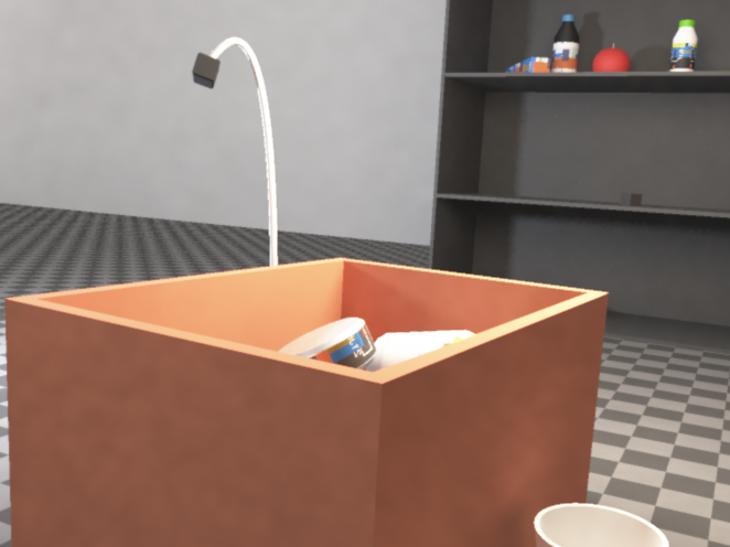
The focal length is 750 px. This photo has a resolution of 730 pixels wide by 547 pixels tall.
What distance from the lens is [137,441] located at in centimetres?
45.2

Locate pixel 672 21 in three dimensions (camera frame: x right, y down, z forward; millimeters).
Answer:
(705, -578, 1730)

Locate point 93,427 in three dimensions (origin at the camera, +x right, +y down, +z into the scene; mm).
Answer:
(-171, 97, 474)

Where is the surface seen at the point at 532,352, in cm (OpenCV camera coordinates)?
(11.8, 5.6, 52.9)

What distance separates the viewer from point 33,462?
512 millimetres

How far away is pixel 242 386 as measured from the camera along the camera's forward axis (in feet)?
1.318

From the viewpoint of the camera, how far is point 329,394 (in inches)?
14.60

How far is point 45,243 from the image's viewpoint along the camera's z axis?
2.714m

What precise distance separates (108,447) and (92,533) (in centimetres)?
6.5

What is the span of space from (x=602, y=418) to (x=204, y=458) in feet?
2.425

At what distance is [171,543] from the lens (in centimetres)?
44.4

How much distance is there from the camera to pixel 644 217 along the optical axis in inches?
70.70

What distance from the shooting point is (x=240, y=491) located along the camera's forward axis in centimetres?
40.9

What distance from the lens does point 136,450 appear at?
0.453 meters

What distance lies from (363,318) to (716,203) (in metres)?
1.229
